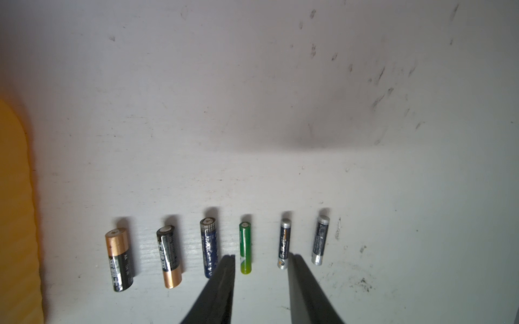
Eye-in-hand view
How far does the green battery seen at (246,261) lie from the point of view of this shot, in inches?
6.3 inches
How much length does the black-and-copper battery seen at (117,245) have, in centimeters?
4.9 centimeters
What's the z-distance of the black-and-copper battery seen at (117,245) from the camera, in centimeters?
14.6 centimeters
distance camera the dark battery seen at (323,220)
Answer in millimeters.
161 millimeters
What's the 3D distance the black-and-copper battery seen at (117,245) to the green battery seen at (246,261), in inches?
4.1 inches
